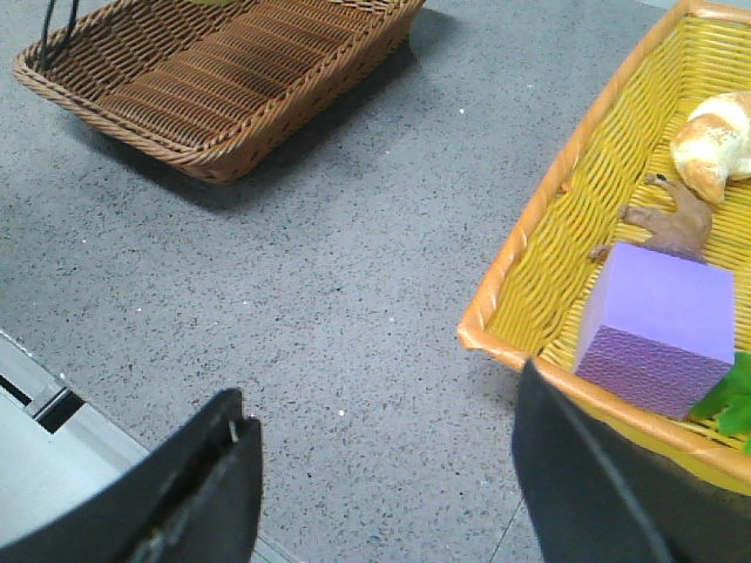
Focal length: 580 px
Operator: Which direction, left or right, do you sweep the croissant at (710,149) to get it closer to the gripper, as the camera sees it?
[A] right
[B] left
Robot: B
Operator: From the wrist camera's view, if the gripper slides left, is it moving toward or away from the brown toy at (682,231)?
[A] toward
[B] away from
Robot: B
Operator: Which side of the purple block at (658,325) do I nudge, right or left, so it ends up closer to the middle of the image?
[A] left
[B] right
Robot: B
